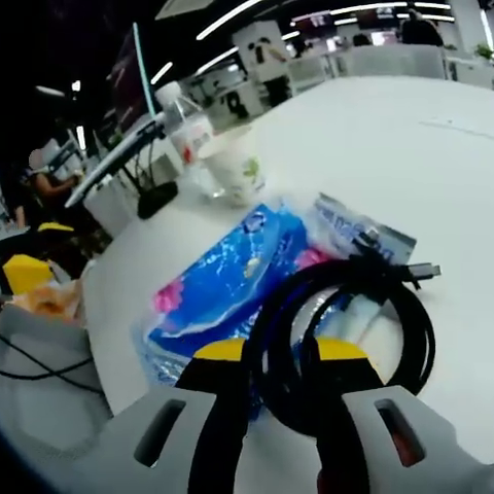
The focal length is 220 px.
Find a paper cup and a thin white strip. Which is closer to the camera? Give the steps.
Paper cup: at (228, 156), depth ≈ 20.2 cm
Thin white strip: at (157, 76), depth ≈ 326.7 cm
Comparison: 20.2 < 326.7
Answer: paper cup
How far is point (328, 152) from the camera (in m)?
0.280
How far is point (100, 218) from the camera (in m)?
1.297
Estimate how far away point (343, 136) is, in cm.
30.3
